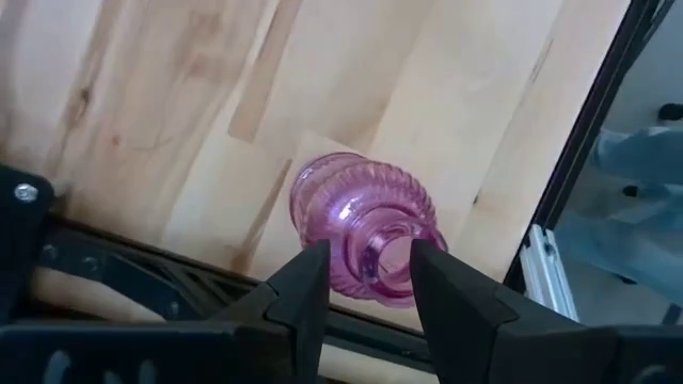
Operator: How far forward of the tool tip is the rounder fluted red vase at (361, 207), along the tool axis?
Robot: 1.0 in.
